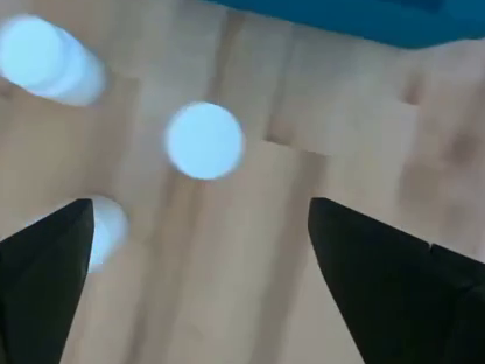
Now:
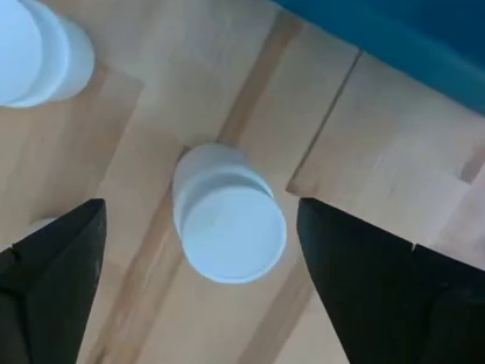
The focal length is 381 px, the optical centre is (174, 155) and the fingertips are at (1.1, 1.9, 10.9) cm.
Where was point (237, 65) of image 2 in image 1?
[204, 55]
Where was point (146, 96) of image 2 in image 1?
[144, 90]
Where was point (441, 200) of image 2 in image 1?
[397, 123]
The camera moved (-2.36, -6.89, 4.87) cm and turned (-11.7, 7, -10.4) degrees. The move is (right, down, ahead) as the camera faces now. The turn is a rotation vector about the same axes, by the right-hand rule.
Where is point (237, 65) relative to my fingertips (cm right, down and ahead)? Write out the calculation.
Same point in image 1: (204, 55)
Lens distortion: small
Without the rotation = (204, 55) rotated by (11.7, -7, 10.4) degrees = (184, -30)
Shift in y = -30 - 65 = -95 px
Pixels from centre = -30 - 155 = -185 px
Depth = (focal length × move down - pixels from centre × move ahead) / shift = (381 × (-6.89) - (-185) × 4.87) / (-95) = (-2625.09 - (-900.95)) / (-95) = -1724.14 / (-95) = 18.1 cm
Right of the camera = (x - centre x) × depth / focal length = (237 - 174) × 18.1 / 381 = 3.0 cm
Down from the camera = (y - centre y) × depth / focal length = (65 - 155) × 18.1 / 381 = -4.3 cm
Offset = (right, down, depth) - fingertips = (3.0, -4.3, 18.1) - (1.1, 1.9, 10.9) = (1.9, -6.2, 7.2) cm
If I closed now, would that point be between the fingertips? no
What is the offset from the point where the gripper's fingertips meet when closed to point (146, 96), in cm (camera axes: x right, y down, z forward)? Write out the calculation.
Same point in image 1: (144, 90)
Lens distortion: small
Without the rotation = (144, 90) rotated by (11.7, -7, 10.4) degrees = (114, -5)
Shift in y = -5 - 96 = -101 px
Pixels from centre = -5 - 155 = -160 px
Depth = (focal length × move down - pixels from centre × move ahead) / shift = (381 × (-6.89) - (-160) × 4.87) / (-101) = (-2625.09 - (-779.2)) / (-101) = -1845.89 / (-101) = 18.3 cm
Right of the camera = (x - centre x) × depth / focal length = (146 - 174) × 18.3 / 381 = -1.3 cm
Down from the camera = (y - centre y) × depth / focal length = (96 - 155) × 18.3 / 381 = -2.8 cm
Offset = (right, down, depth) - fingertips = (-1.3, -2.8, 18.3) - (1.1, 1.9, 10.9) = (-2.4, -4.7, 7.4) cm
If I closed now, would that point be between the fingertips? no
